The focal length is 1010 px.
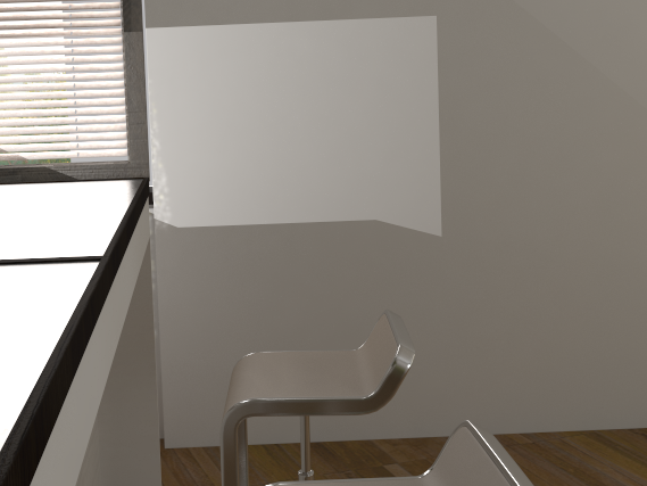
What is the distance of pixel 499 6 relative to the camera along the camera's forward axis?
12.7 feet

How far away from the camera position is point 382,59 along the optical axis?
12.6ft

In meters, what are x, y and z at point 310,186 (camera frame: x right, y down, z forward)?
(-0.05, -0.22, 3.88)

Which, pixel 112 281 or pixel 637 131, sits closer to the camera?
pixel 112 281

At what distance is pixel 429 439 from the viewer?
4078 millimetres

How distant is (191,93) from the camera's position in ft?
12.4

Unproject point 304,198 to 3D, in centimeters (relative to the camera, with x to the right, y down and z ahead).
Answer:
(-8, -17, 389)

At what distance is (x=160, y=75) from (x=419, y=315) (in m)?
1.37

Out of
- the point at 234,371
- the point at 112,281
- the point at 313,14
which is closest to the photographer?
the point at 112,281

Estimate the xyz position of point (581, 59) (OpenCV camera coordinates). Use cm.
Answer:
(97, -70, 393)

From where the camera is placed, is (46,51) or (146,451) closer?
(146,451)

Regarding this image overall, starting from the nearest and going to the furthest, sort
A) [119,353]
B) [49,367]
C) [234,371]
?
[49,367] < [234,371] < [119,353]

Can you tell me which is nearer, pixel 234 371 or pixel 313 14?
pixel 234 371

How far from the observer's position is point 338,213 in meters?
3.91

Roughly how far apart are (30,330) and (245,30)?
2587 mm

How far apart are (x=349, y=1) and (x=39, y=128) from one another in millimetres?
1352

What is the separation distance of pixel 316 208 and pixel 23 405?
290 centimetres

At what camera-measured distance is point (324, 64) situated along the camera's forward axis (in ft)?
12.5

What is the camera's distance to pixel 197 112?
3782 millimetres

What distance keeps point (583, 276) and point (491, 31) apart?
3.35ft

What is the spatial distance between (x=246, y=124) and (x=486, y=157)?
3.05 ft

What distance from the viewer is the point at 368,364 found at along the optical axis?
246 cm

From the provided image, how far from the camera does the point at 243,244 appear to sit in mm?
3886
